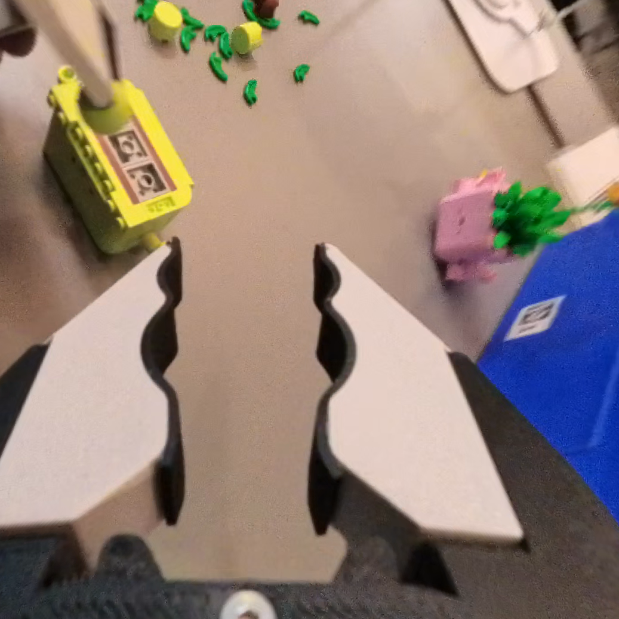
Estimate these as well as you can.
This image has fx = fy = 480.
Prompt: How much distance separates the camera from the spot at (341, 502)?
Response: approximately 7.5 centimetres

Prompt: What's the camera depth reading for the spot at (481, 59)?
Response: approximately 48.2 centimetres

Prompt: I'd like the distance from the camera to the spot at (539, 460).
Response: approximately 7.7 centimetres

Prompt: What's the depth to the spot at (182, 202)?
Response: approximately 20.0 centimetres

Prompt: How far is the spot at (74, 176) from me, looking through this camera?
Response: approximately 19.7 centimetres

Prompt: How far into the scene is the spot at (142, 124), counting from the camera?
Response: approximately 19.7 centimetres

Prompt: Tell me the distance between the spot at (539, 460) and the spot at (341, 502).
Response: approximately 3.0 centimetres

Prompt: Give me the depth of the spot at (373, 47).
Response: approximately 38.4 centimetres

